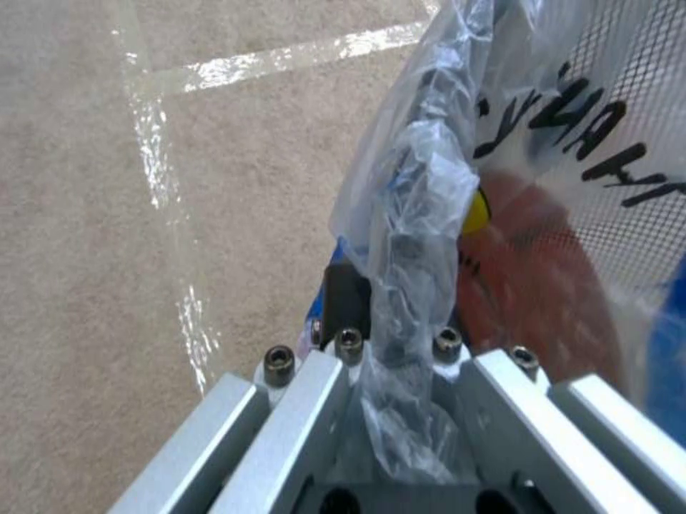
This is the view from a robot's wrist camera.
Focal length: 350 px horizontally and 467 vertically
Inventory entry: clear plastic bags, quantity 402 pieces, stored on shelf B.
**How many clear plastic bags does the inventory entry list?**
The entry lists 402 pieces.

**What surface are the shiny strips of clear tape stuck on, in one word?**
Floor

**Could you estimate how far the spot at <37, 358> is from the camera? Answer in inches. Round it. Reply in plain English.**
Around 15 inches.

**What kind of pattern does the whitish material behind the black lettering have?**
A fine mesh-like grid

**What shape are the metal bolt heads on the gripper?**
Round

**How far are the spot @ <544, 285> and the spot at <37, 358> from each other? Answer in inches. Round it. Reply in plain English.**
Approximately 20 inches.

